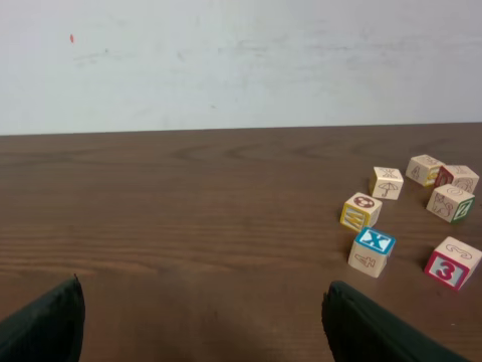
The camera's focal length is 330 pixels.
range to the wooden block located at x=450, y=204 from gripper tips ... 0.381 metres
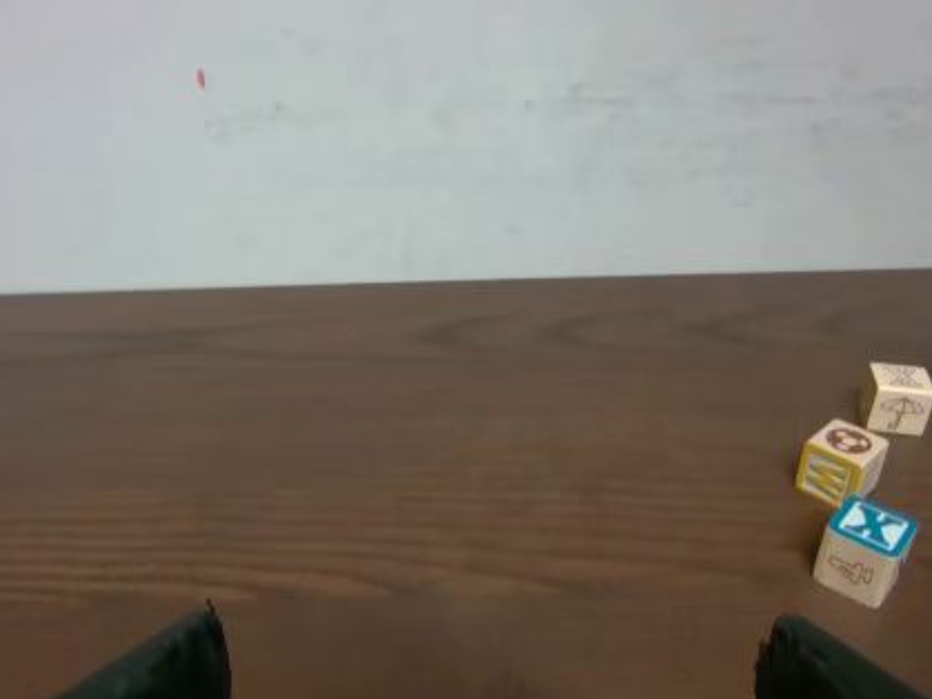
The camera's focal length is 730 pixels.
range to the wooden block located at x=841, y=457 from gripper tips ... 0.300 metres
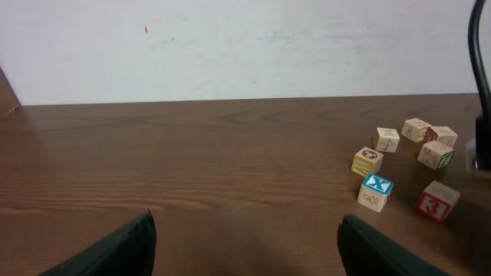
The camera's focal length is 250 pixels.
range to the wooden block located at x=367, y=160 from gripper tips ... 0.300 metres
